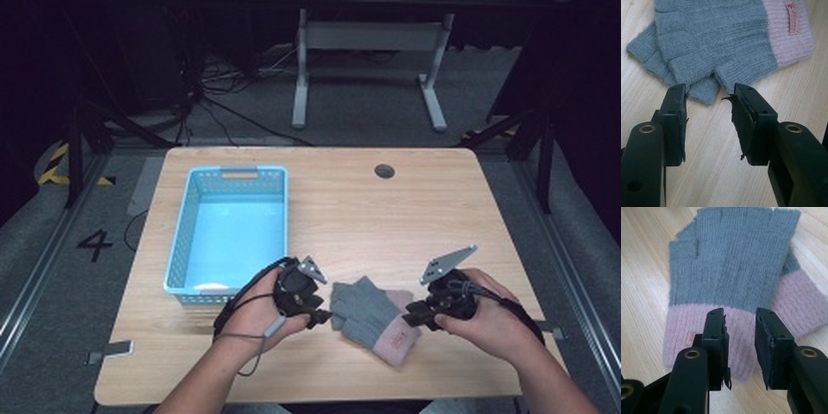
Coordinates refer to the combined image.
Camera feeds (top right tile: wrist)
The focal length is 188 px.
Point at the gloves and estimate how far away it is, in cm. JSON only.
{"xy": [717, 39], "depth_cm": 17.0}
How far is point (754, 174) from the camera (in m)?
0.165
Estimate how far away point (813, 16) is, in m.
0.225
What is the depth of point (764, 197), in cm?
16.2
